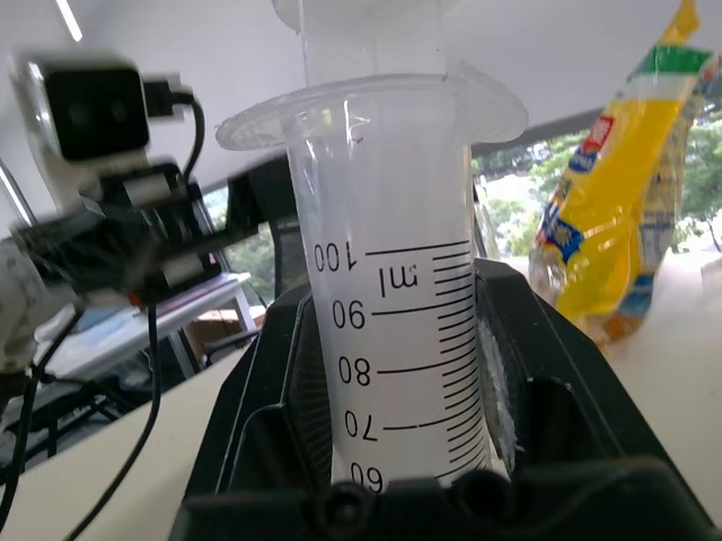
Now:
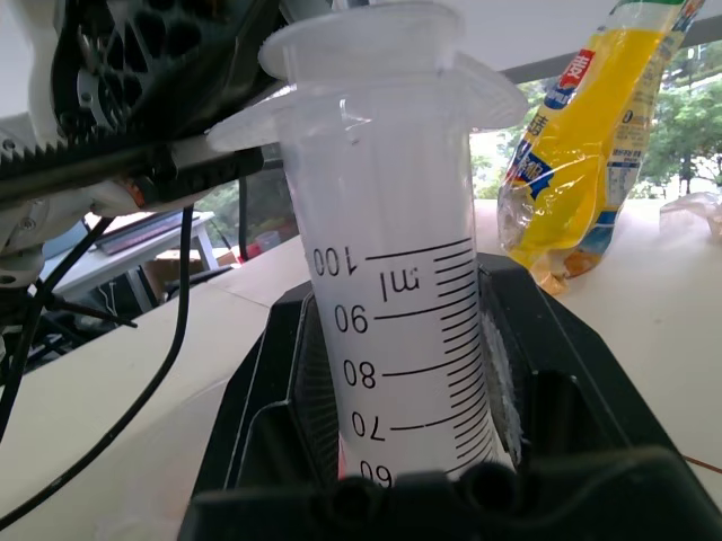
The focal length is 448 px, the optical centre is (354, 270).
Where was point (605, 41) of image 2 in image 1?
[624, 108]
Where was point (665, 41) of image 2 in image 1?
[686, 105]
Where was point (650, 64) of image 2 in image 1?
[673, 128]
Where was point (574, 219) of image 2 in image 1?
[610, 282]
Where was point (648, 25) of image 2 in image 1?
[666, 94]
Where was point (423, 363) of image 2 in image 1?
moved
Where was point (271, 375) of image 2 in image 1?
on the gripper
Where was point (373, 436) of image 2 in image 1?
moved
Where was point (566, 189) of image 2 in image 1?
[598, 253]
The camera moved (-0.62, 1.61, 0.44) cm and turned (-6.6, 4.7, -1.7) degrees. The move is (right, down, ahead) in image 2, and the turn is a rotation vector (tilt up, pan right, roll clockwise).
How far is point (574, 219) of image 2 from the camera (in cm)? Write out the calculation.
Match in image 1: (610, 282)
Lens distortion: small
Corrected for the turn = (610, 282) rotated by (6.6, -4.7, 1.7) degrees = (564, 238)
Parallax in y = 238 − 219 = 19 px
Pixels from centre = 238 − 270 = -32 px
Depth = (focal length × move down − pixels from centre × move ahead) ÷ parallax = (448 × 1.61 − (-32) × 0.44) ÷ 19 = (721.28 − (-14.08)) ÷ 19 = 735.36 ÷ 19 = 38.7 cm
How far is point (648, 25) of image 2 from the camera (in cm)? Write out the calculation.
Match in image 1: (666, 94)
Lens distortion: small
Corrected for the turn = (666, 94) rotated by (6.6, -4.7, 1.7) degrees = (634, 52)
Parallax in y = 52 − 25 = 27 px
Pixels from centre = 52 − 270 = -218 px
Depth = (focal length × move down − pixels from centre × move ahead) ÷ parallax = (448 × 1.61 − (-218) × 0.44) ÷ 27 = (721.28 − (-95.92)) ÷ 27 = 817.2 ÷ 27 = 30.3 cm
